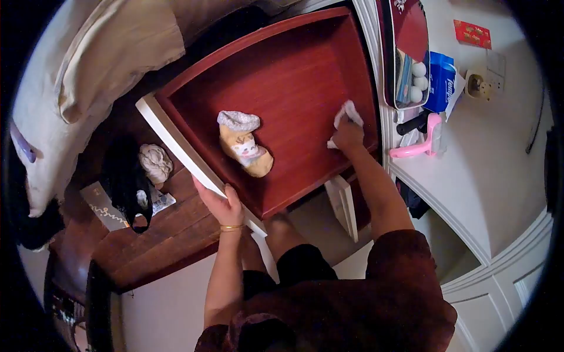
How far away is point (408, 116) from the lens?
33.5cm

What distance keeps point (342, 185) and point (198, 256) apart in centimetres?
113.6

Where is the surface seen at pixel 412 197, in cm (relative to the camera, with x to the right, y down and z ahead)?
(44.7, 8.5, 50.0)

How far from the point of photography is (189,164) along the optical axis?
290 mm

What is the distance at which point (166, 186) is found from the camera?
80.0 cm

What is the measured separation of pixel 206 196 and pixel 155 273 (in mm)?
1439

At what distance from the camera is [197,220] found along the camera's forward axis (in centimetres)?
102.9

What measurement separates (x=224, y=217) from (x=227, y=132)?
0.651 feet

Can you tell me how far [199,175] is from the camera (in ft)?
1.028

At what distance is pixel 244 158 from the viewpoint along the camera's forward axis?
45.8 cm

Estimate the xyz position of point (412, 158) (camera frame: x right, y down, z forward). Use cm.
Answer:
(34.6, -3.8, 39.1)

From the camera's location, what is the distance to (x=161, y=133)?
240mm

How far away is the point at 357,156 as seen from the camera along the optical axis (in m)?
0.413

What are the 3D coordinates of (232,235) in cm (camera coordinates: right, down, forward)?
(-10.6, 13.4, 35.8)

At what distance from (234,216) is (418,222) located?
0.821 meters

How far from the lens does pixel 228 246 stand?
342 mm
